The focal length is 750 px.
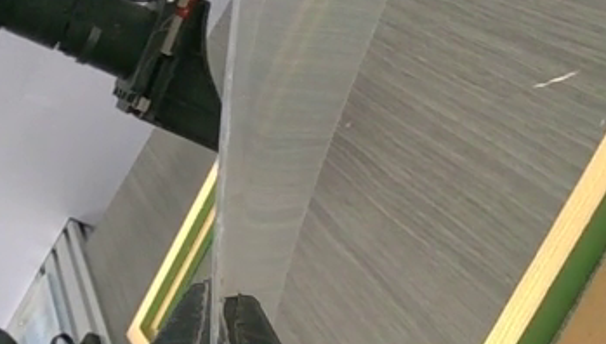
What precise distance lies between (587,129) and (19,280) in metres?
0.720

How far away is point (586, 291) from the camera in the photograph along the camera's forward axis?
342 millimetres

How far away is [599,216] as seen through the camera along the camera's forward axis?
35.0cm

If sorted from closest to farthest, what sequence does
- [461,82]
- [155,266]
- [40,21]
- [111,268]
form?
[461,82] < [40,21] < [155,266] < [111,268]

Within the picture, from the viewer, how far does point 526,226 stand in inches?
15.00

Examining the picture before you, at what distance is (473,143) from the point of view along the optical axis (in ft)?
1.416

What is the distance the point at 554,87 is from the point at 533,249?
8.8cm

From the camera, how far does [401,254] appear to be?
439 mm

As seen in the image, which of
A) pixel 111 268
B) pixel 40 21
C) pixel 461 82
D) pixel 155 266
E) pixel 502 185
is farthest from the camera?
pixel 111 268

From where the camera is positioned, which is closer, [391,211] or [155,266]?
[391,211]

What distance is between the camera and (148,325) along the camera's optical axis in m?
0.632

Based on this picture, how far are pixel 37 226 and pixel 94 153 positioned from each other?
116 millimetres

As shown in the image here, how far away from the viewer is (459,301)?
1.287ft

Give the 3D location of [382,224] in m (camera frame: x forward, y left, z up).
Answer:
(0.461, -0.047, -0.033)

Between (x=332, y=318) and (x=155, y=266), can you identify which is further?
(x=155, y=266)

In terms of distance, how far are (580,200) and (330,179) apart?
0.640 ft

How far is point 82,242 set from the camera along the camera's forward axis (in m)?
0.840

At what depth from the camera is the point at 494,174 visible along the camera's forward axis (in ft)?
1.348

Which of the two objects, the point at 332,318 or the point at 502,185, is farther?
the point at 332,318

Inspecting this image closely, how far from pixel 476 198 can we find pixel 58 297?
21.89 inches

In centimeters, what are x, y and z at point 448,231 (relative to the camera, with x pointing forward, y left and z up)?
(41.8, -7.9, -3.3)

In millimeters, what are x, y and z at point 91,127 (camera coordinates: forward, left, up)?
(838, 241, 50)

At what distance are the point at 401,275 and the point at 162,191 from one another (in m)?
0.344
